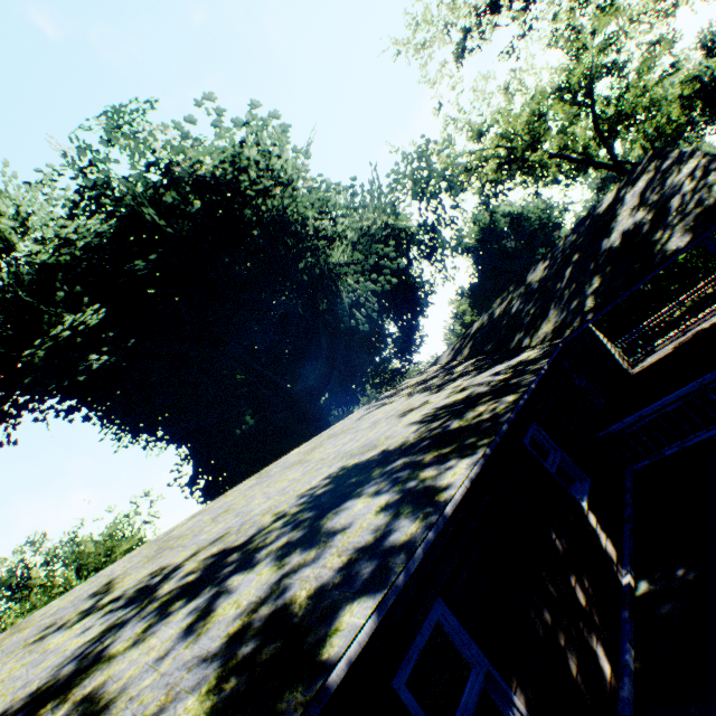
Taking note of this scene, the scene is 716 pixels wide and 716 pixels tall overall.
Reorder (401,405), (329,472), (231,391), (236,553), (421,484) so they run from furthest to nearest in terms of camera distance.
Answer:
(231,391)
(401,405)
(329,472)
(236,553)
(421,484)

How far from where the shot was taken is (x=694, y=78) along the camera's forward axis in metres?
58.9

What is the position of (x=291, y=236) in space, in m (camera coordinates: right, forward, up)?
(-2.82, 15.19, 5.15)

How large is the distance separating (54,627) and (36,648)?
51 cm

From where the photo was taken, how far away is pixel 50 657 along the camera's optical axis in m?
3.82

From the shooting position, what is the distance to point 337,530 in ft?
11.9

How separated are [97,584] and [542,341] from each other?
10.3 metres

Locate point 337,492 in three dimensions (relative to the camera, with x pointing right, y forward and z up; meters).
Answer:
(-0.28, 4.82, -1.81)

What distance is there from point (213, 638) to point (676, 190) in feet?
37.8

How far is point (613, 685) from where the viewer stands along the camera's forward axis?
14.8ft

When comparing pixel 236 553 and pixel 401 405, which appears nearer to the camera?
pixel 236 553

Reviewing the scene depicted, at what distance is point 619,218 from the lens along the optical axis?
31.7 feet

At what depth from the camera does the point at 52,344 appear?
39.7ft

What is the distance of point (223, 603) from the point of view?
323 centimetres

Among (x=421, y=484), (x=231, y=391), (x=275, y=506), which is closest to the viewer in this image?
(x=421, y=484)

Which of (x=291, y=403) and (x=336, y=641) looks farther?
(x=291, y=403)

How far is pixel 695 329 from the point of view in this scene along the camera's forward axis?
14.0m

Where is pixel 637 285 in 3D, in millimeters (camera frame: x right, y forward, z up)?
(5689, 7297, 1471)

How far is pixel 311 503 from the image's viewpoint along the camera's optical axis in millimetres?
4852

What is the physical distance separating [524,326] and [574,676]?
8192mm

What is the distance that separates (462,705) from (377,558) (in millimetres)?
5926

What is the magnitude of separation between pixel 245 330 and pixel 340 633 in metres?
13.1
